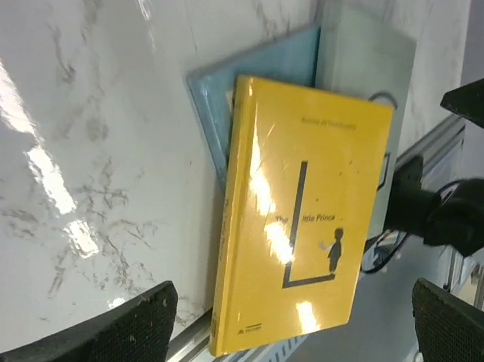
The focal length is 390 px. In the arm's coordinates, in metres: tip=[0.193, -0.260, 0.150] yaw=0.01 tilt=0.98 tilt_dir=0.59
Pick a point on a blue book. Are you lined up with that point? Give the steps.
Blue book: pixel (287, 60)
Spot straight below the gripper: (106, 207)
Offset right in the picture ≈ 0.149 m
Offset up in the picture ≈ 0.081 m
Picture right, in the arm's axes = (cos(yaw), sin(yaw)) = (cos(0.01), sin(0.01)) = (1.000, 0.010)
Picture up, in the arm's axes = (-sin(yaw), cos(yaw)) = (-0.010, 1.000)
Move = offset right × picture right + offset up × picture up = 0.149 × (1.000, 0.010) + 0.081 × (-0.010, 1.000) = (0.148, 0.082) m
Goal = tip + move = (0.193, -0.260) + (0.148, 0.082) = (0.341, -0.178) m
Length of the move = √(0.148² + 0.082²) = 0.169 m
Lined up (within 0.02 m)? 0.169 ≥ 0.02, so no
